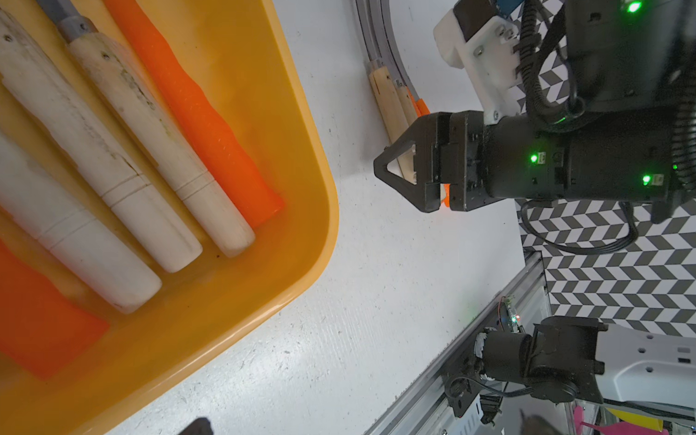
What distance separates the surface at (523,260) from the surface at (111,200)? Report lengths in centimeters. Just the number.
64.0
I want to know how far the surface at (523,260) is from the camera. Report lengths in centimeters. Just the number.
59.6
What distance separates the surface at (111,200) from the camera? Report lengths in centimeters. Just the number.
15.3
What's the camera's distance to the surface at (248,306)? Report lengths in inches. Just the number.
6.1
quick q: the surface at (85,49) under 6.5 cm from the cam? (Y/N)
N
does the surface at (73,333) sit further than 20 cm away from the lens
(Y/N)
N
